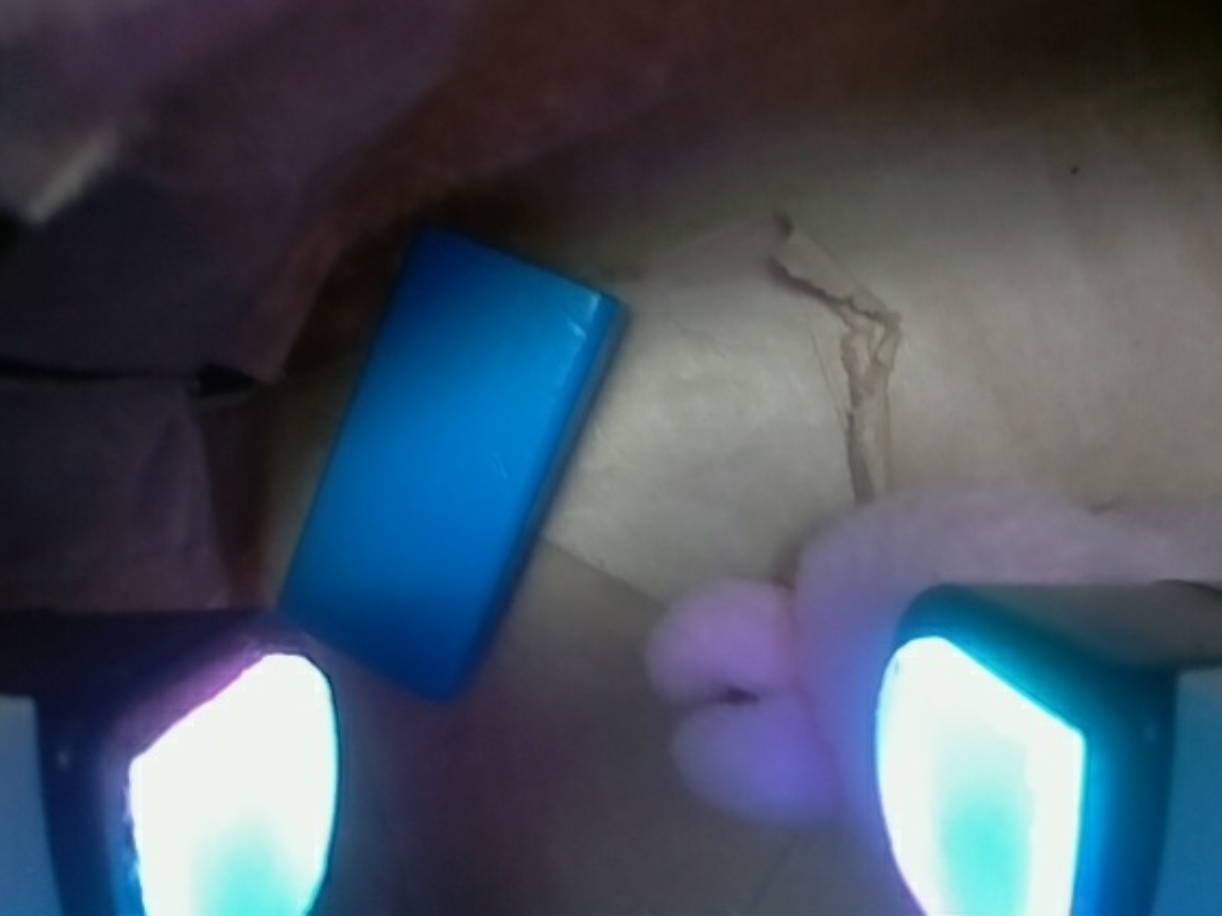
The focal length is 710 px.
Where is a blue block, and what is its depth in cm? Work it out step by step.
Location: (455, 455)
Endpoints: (359, 660), (530, 264)
Span in the image = √((530 − 359)² + (660 − 264)²) = 431 px
Real span ≈ 6.5 cm
Depth = focal length × real span ÷ span in the image = 710 × 6.5 ÷ 431 = 10.7 cm
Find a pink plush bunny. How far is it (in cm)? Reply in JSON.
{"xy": [845, 602], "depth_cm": 8.7}
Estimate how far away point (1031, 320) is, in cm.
10.3
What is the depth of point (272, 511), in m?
0.123
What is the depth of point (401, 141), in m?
0.106
